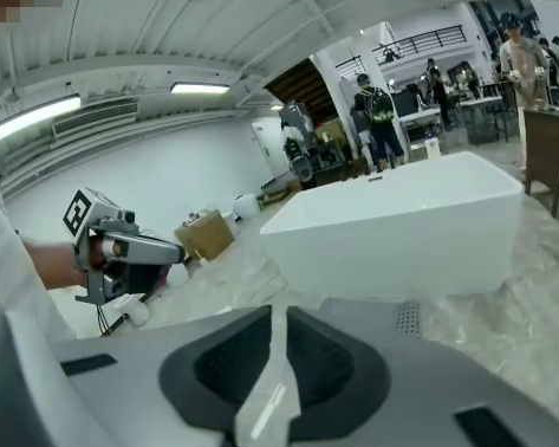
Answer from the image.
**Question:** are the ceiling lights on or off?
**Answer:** The ceiling lights are on.

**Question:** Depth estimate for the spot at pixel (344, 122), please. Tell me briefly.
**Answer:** It's about 3.17 m away.

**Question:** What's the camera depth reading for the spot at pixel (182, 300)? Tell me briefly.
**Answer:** I'd say 2.01 m.

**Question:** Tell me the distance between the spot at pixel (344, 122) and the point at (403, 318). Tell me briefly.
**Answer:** Close to 3.54 m.

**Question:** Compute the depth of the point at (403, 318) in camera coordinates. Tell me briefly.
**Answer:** About 0.78 m.

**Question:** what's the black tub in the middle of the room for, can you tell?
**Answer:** No, and the tub is white, not black.

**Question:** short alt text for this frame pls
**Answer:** Wide-angle workshop view with a white tub

